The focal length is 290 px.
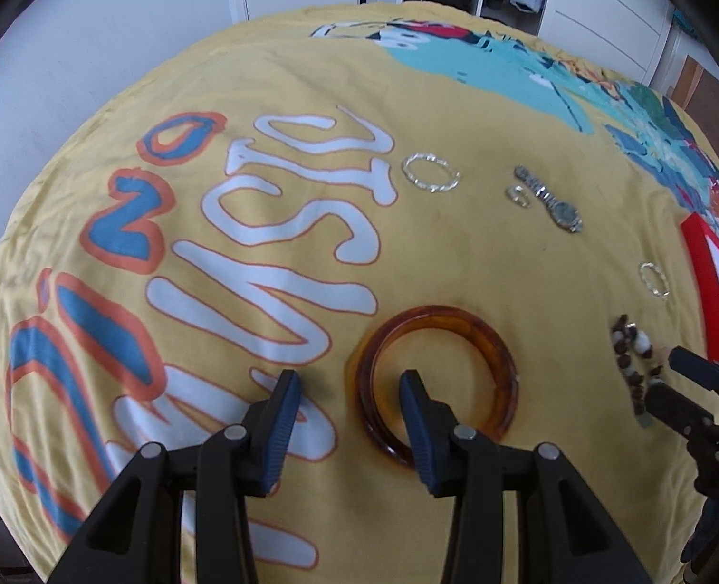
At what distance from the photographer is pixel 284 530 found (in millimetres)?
83

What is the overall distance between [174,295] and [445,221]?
0.154 metres

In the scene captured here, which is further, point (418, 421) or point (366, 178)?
point (366, 178)

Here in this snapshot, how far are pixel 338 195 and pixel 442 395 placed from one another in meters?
0.122

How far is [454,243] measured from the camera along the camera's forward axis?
157 mm

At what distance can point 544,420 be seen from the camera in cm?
11.2

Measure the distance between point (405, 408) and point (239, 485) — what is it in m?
0.066

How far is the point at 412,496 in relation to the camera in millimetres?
95

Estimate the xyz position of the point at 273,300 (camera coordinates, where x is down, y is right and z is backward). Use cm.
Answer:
(0.4, -3.9, -12.8)

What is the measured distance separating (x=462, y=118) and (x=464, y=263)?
162 mm

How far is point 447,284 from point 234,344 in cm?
10.6

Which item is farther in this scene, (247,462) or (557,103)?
(557,103)

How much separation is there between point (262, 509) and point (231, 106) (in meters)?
0.302

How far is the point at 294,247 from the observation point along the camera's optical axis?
0.144m

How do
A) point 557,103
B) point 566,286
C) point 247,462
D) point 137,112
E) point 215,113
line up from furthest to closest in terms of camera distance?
point 557,103
point 137,112
point 215,113
point 566,286
point 247,462

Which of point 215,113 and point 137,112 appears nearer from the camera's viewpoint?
point 215,113

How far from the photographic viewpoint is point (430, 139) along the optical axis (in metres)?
0.201

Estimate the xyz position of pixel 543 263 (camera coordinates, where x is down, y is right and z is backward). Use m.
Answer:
(-0.019, 0.115, -0.156)

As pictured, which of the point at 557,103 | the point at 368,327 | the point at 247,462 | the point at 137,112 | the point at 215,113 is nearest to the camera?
the point at 247,462

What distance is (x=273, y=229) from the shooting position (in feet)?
0.485

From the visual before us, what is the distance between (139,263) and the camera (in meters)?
0.132

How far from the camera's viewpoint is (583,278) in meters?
0.153

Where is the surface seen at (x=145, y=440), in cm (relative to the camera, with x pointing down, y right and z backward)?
(6.3, -9.2, -8.8)
